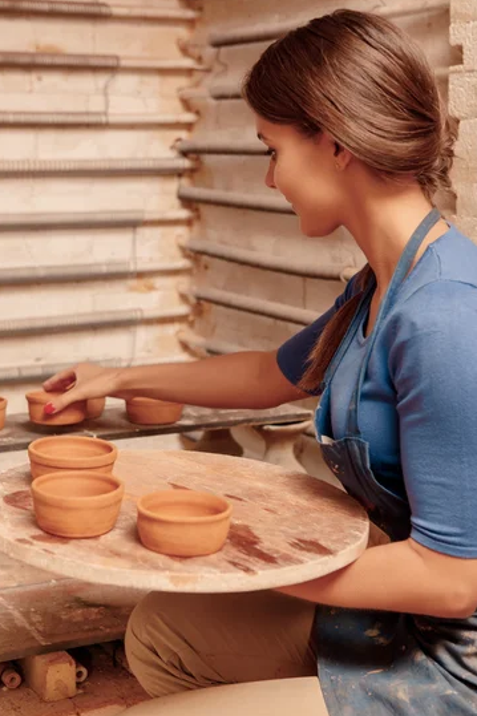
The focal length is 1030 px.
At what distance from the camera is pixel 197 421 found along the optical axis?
3.39 meters

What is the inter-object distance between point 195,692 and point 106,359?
313 cm

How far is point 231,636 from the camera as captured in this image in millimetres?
2152

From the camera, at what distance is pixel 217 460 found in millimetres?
2296

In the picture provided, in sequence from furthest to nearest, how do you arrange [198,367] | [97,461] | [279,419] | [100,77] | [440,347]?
[100,77] → [279,419] → [198,367] → [97,461] → [440,347]

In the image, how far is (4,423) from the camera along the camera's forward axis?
3264mm

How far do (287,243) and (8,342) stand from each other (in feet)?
4.51

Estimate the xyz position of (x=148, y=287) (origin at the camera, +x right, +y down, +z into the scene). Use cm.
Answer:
(-44, -35, 509)

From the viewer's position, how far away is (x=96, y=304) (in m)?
4.93

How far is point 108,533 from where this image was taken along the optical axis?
1819 mm

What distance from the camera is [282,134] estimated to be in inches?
77.4

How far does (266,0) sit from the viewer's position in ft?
14.5

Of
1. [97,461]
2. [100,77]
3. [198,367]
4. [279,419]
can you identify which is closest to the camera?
[97,461]

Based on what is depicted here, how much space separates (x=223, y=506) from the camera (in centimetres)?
180

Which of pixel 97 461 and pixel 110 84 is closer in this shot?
pixel 97 461

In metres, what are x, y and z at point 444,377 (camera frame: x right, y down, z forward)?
(0.33, 0.03, 1.67)

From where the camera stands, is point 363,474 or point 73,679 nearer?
point 363,474

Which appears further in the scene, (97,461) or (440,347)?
(97,461)

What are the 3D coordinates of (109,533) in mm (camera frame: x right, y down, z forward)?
(-228, 310, 1821)

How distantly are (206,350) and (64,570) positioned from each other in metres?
3.42

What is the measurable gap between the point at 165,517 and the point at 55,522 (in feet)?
0.67

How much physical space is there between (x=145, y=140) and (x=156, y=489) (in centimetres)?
316

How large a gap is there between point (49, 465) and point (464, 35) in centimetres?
194
